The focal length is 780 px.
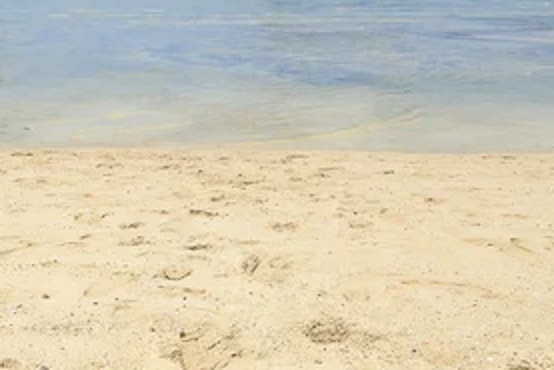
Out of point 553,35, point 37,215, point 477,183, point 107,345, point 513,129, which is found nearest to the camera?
point 107,345

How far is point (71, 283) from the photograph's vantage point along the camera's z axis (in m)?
3.82

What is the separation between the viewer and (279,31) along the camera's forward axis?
24.1m

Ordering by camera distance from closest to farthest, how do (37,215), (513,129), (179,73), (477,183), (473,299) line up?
(473,299) < (37,215) < (477,183) < (513,129) < (179,73)

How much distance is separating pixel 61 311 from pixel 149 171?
10.1ft

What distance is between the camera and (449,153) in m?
7.86

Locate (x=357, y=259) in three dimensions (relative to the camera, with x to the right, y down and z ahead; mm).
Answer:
(423, 396, 4402)

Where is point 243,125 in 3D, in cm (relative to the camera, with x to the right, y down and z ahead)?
(-41, -70, 911)

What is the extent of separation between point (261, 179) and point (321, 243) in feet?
5.82

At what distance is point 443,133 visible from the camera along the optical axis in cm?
899

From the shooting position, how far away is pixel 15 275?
3.89 meters

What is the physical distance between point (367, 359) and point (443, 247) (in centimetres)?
159

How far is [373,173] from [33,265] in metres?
3.43

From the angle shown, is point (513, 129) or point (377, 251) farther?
point (513, 129)

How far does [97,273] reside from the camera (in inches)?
157

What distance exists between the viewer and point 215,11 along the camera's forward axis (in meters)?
35.9

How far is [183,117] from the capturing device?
9480mm

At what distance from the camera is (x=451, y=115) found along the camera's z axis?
10158 millimetres

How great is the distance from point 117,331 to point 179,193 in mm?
2477

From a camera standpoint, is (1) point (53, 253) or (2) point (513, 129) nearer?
(1) point (53, 253)

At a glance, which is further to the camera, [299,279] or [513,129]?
[513,129]

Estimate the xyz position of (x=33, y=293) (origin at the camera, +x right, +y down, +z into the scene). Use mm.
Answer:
(-1170, 521, 3673)

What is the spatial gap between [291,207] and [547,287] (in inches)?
73.4
